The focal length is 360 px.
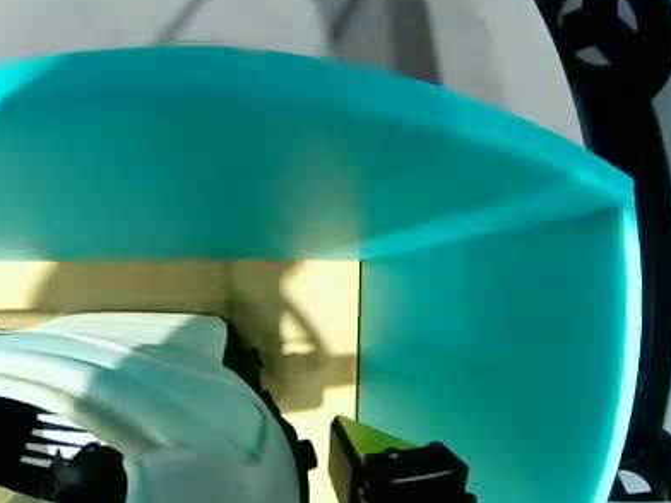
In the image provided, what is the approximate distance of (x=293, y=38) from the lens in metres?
0.190

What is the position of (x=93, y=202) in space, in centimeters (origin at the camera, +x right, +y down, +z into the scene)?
(-4.8, -1.1, 6.1)

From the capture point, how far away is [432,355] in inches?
4.74

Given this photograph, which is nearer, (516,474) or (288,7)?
(516,474)

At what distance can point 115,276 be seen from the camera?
0.139 metres

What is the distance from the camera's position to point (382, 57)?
0.696 feet

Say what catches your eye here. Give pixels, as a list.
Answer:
- shoe [165, 411]

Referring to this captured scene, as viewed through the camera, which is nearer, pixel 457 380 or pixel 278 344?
pixel 457 380

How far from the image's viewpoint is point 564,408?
0.221 ft

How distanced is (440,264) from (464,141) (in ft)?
0.269

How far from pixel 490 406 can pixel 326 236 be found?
0.231ft

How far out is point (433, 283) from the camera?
0.123 m

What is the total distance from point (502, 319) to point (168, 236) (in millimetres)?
98

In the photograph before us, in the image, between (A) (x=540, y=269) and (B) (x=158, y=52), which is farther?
(A) (x=540, y=269)

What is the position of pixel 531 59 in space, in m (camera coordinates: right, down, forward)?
(0.202, -0.194, 0.287)

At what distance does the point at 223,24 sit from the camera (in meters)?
0.175

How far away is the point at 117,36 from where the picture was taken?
0.152 m
